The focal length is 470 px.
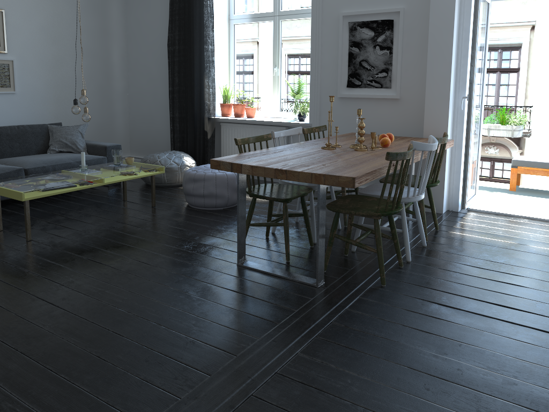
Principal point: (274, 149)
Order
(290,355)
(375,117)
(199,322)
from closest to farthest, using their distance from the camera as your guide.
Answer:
(290,355) < (199,322) < (375,117)

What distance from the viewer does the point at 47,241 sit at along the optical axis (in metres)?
3.60

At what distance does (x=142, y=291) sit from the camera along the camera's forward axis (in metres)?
2.76

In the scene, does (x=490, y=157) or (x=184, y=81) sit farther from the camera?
(x=490, y=157)

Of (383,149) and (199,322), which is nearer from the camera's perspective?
(199,322)

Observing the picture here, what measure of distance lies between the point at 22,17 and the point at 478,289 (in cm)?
565

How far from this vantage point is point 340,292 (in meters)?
2.75

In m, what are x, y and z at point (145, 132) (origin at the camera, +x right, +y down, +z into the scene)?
(-1.89, -0.26, 6.93)

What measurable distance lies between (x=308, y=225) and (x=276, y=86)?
2988mm

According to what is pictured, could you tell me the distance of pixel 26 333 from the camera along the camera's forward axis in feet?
7.47

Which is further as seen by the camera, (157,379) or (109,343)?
(109,343)

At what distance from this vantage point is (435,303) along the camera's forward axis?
264 centimetres

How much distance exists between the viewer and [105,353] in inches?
83.2

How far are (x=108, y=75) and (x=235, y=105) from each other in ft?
6.58

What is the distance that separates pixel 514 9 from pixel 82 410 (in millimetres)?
12471

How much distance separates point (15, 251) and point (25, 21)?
344 centimetres

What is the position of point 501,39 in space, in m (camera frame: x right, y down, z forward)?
(5.58, -2.72, 11.64)

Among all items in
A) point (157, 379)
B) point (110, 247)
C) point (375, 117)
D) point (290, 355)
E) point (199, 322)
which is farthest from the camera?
point (375, 117)

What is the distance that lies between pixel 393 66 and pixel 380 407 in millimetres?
3602

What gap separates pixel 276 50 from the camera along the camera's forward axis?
608cm

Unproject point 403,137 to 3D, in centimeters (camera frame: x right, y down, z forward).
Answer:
(124, -12, 452)

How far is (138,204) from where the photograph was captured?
15.5 feet

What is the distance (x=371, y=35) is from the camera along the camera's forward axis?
4.87 m
